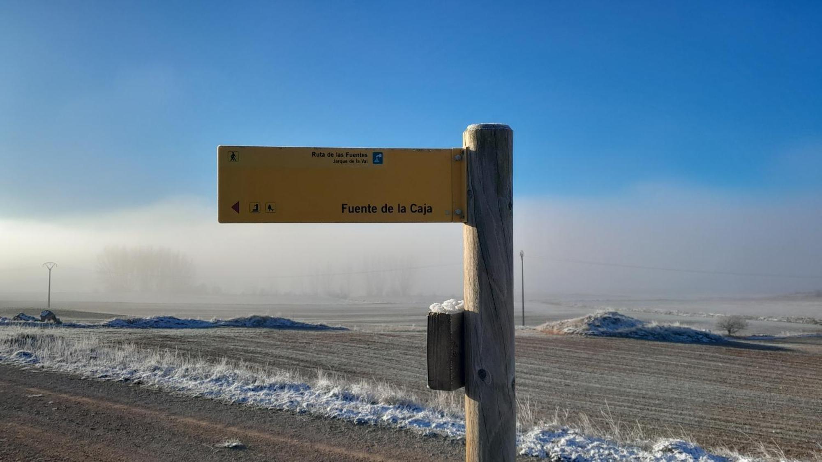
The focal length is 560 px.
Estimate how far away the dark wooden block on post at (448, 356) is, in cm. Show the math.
Edges: (444, 312), (445, 391)
Real size: about 38.2 cm
Size in pixels = sqrt((445 - 444)^2 + (391 - 312)^2) = 79 px
Distance from the camera = focal length * real size / size in pixels = 560 * 38.2 / 79 = 270.8 cm
